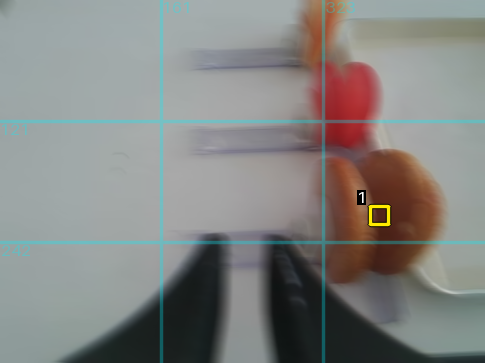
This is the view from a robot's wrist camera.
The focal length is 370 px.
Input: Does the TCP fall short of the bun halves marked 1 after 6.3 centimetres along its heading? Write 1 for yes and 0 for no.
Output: 1
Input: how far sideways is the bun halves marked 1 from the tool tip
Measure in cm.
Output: right by 10 centimetres
